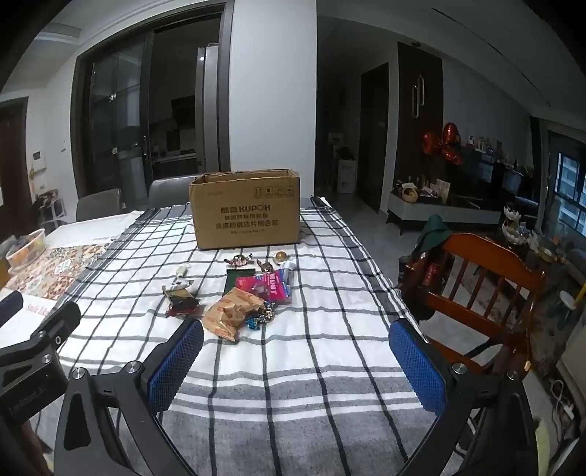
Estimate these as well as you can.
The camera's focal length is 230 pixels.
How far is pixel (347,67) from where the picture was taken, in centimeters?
276.5

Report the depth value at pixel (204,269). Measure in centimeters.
42.8

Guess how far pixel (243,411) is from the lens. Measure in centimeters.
19.1

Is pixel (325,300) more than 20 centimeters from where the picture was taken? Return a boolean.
True

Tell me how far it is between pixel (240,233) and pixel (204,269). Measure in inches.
4.5

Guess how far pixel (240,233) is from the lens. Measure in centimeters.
48.4

